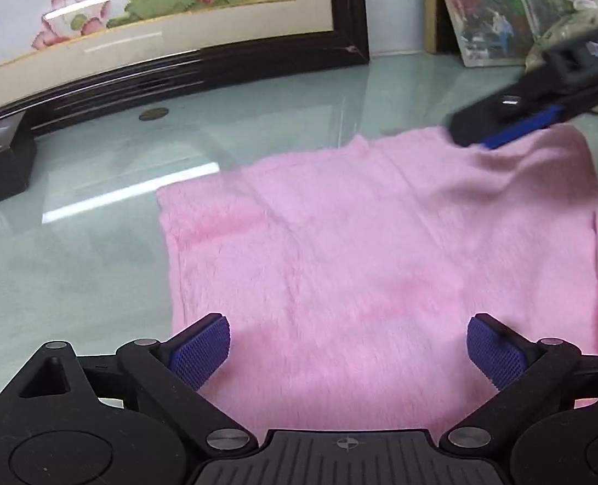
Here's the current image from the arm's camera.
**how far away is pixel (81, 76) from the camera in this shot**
393 mm

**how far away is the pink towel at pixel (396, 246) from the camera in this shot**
219 mm

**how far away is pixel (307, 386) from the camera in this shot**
160 mm

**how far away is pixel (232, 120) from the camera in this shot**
387 mm

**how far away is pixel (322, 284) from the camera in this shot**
203 mm

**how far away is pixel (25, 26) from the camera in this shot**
340 mm

